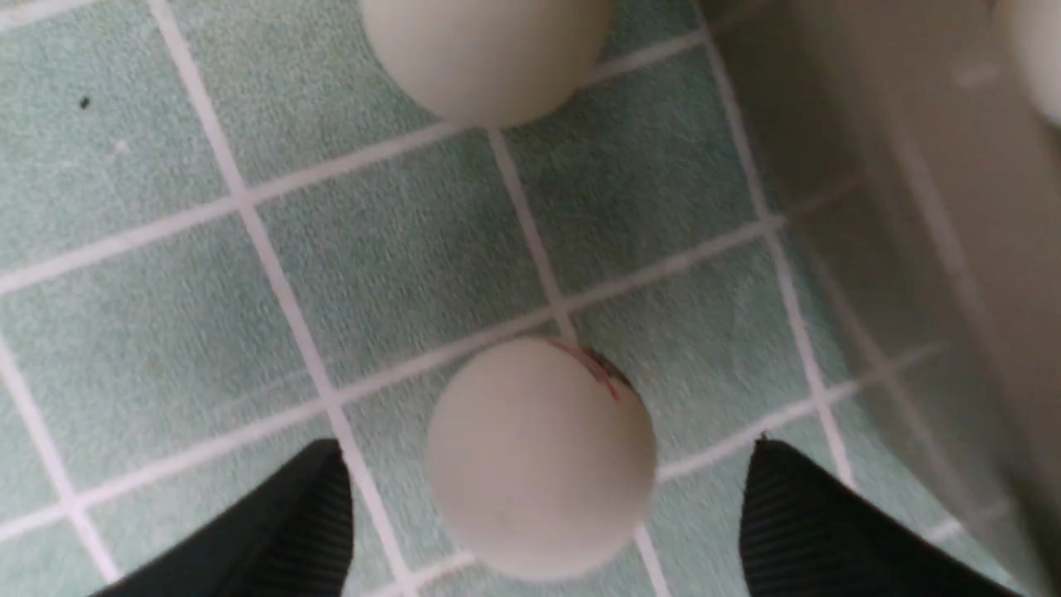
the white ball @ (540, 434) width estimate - 0.039 m
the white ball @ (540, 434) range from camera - 0.115 m
